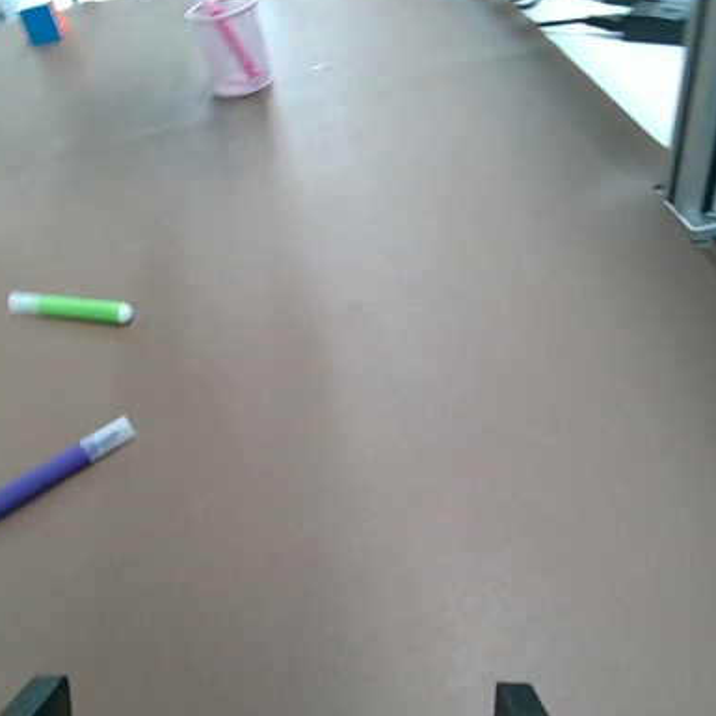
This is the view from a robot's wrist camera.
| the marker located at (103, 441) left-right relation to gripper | Left. |
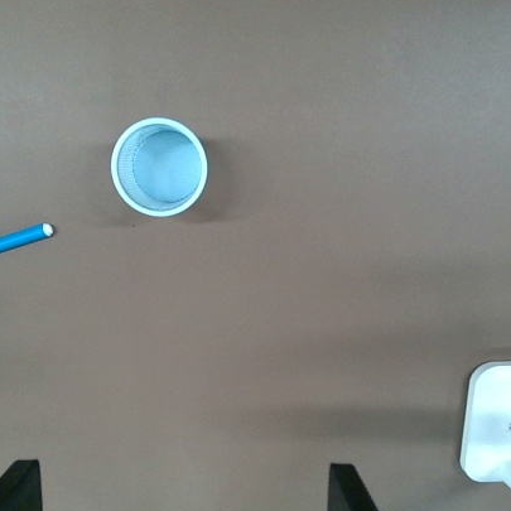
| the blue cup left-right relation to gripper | Left. |
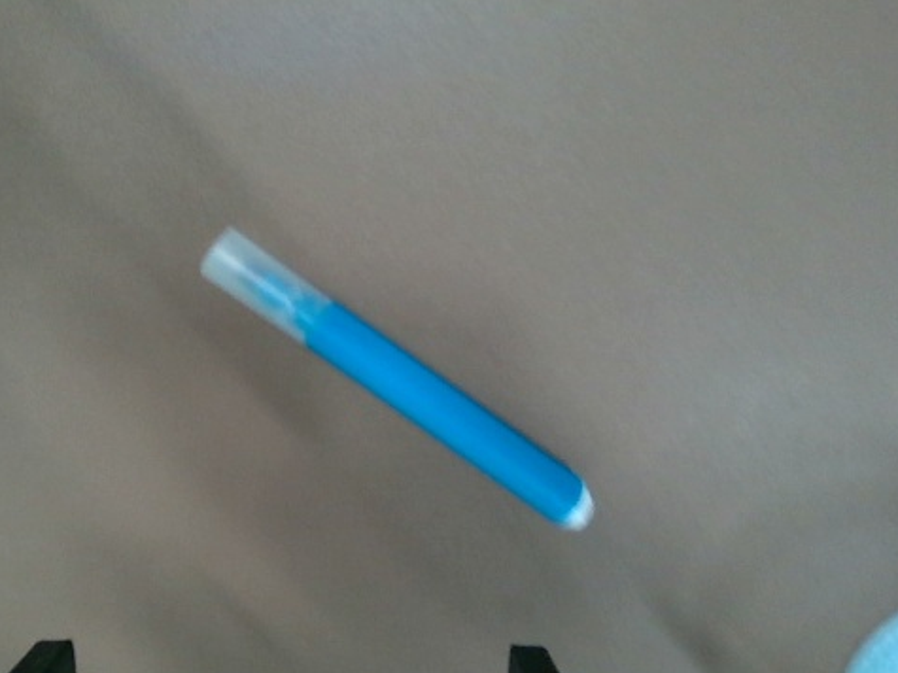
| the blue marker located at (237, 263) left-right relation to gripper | Left. |
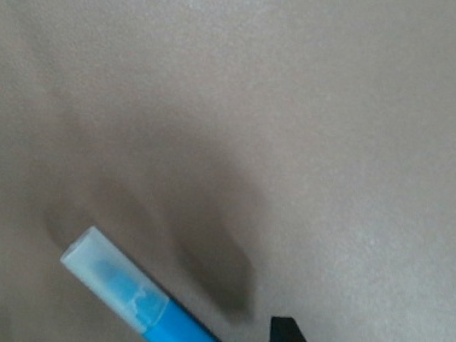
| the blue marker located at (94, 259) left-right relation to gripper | Left. |
